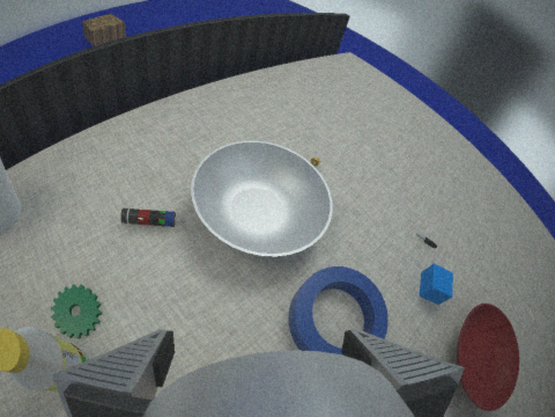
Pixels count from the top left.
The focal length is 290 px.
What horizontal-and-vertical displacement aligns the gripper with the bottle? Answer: left by 15.2 centimeters / down by 4.9 centimeters
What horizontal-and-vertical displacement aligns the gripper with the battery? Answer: left by 11.4 centimeters / up by 2.6 centimeters
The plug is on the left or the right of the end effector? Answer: right
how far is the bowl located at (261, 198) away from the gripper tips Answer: approx. 27.8 centimeters
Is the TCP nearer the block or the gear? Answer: the gear
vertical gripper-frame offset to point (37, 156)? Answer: up by 11.2 centimeters
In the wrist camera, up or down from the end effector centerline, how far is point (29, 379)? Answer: down by 6.7 centimeters
